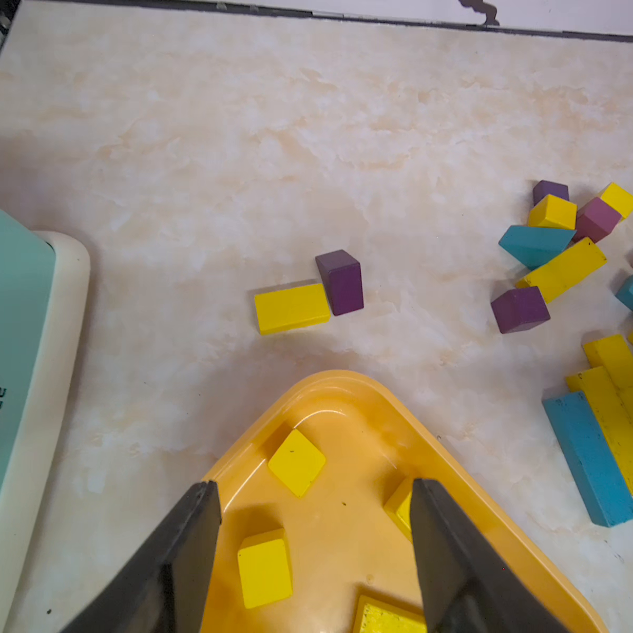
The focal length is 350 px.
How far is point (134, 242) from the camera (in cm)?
32.0
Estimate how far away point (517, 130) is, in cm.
41.4
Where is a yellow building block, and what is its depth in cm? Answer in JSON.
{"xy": [288, 308], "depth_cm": 29.6}
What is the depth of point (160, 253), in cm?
31.8
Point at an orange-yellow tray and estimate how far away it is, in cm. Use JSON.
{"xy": [351, 552], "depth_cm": 25.0}
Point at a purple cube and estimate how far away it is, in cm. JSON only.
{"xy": [337, 265], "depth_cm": 30.2}
